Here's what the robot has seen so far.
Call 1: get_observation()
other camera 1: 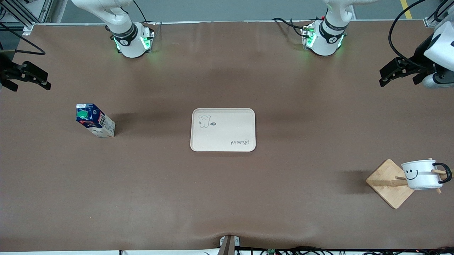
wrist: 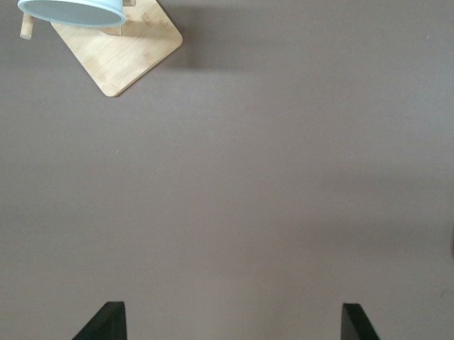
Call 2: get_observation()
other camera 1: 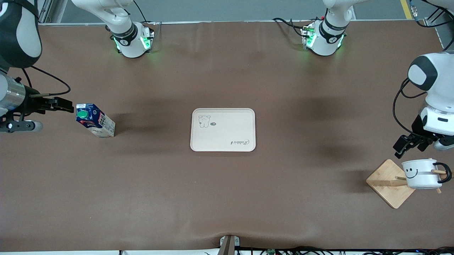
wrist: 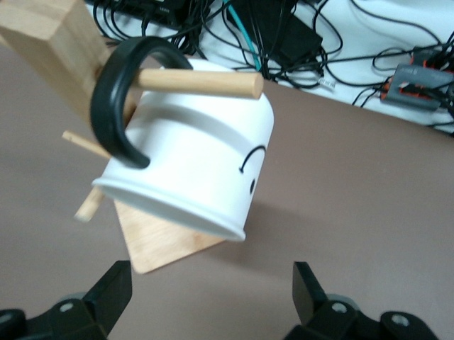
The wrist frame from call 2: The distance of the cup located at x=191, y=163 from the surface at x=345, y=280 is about 35.8cm.
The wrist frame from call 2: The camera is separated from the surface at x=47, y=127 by 45.7cm.
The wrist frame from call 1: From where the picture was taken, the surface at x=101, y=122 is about 64.8cm away.
